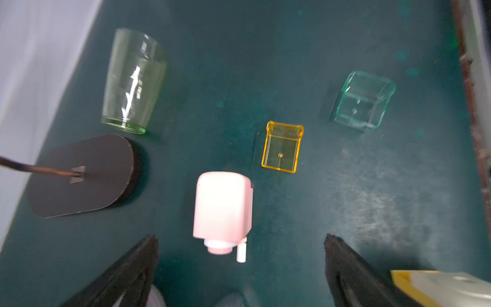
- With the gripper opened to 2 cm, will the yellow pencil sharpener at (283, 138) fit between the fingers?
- Nope.
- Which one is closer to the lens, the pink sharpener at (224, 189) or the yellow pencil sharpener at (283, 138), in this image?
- Of the pink sharpener at (224, 189) and the yellow pencil sharpener at (283, 138), the camera is closer to the pink sharpener.
